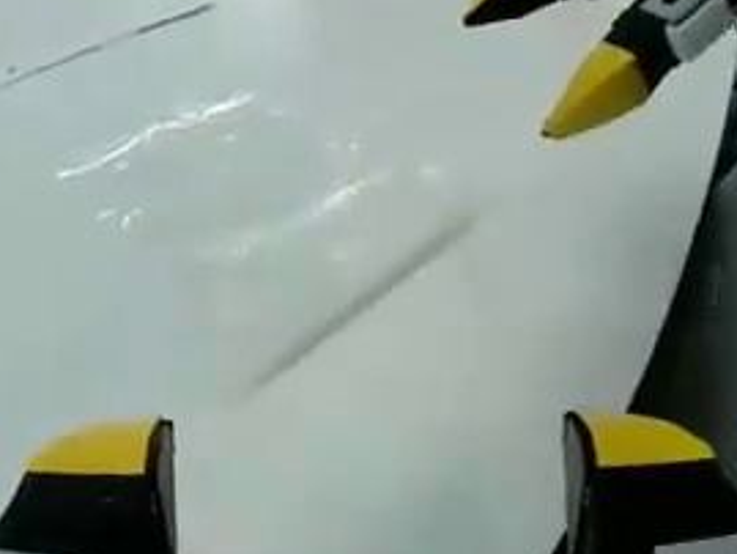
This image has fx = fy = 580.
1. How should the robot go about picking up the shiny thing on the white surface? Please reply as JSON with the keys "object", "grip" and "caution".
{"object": "clear, shiny plastic film or bag", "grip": "pinch a raised wrinkle or an edge gently between the fingertips", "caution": "it is thin and see-through, so lift slowly and check that it has really been caught"}
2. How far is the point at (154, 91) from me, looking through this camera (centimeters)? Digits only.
46.2
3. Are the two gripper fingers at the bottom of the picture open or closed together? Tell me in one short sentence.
They are open, with a wide gap between them.
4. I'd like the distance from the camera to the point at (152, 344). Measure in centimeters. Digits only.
25.5
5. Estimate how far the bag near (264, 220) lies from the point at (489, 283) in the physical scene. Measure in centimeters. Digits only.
13.1
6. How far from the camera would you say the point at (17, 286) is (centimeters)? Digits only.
27.7
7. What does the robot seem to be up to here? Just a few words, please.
Handling a clear plastic bag or sheet
